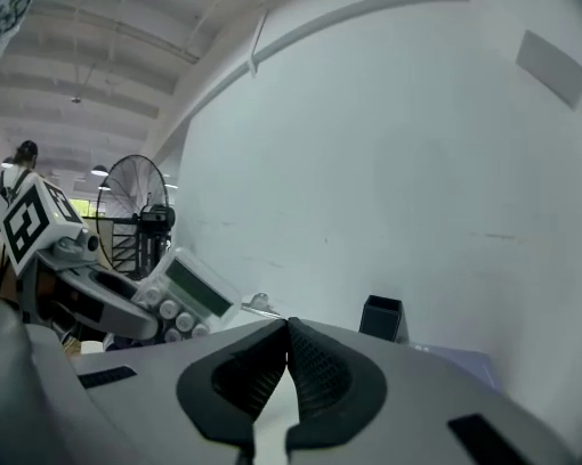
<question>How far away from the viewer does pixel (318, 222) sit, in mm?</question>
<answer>About 576 mm</answer>
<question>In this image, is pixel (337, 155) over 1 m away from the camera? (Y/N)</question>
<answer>N</answer>
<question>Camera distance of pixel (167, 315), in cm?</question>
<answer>About 13.1 cm</answer>
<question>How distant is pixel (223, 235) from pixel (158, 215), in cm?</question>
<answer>About 45.3 cm</answer>
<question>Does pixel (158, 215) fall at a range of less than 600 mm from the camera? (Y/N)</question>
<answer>N</answer>
